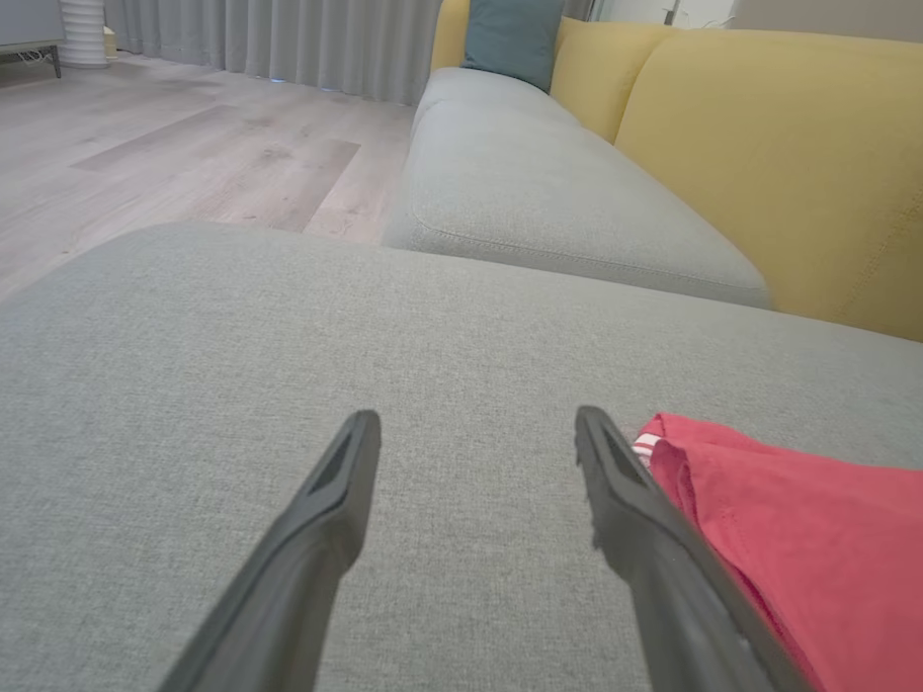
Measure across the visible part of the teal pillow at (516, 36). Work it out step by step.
True size ≈ 42.9 cm
Edges: (468, 29), (554, 43)
Size in the image = √((554 - 468)² + (43 - 29)²) = 87 px
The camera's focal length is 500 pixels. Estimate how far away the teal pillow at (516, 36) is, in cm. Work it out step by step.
Depth = focal length × true size / size in the image = 500 × 42.9 / 87 = 246.6 cm
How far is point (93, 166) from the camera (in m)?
1.452
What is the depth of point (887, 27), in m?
0.967
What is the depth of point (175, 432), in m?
0.228
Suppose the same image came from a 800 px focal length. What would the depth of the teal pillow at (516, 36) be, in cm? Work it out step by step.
Depth = focal length × true size / size in the image = 800 × 42.9 / 87 = 394.5 cm
